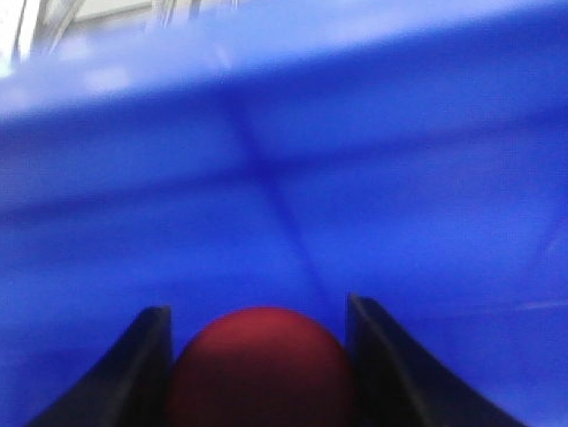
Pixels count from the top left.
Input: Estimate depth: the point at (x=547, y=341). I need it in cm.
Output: approx. 21.3 cm
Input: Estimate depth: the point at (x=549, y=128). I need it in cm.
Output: approx. 11.3 cm
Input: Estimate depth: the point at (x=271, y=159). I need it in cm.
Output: approx. 11.2 cm
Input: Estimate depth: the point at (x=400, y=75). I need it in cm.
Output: approx. 9.4 cm
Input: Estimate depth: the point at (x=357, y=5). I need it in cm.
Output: approx. 9.0 cm
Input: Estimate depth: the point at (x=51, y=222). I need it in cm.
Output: approx. 12.7 cm
